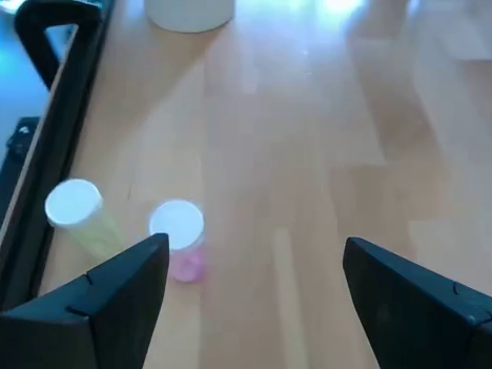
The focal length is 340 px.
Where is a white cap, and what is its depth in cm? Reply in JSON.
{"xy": [73, 203], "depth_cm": 17.2}
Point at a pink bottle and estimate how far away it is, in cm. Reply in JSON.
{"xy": [176, 220], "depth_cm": 16.6}
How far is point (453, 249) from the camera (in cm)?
22.5
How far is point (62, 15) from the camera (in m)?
0.320
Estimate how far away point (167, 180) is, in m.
0.254
